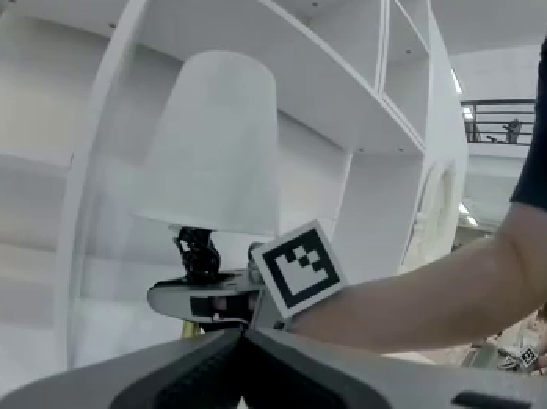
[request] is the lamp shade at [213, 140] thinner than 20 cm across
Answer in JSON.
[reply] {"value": true}
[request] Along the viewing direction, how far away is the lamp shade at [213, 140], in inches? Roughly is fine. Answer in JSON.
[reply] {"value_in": 7}
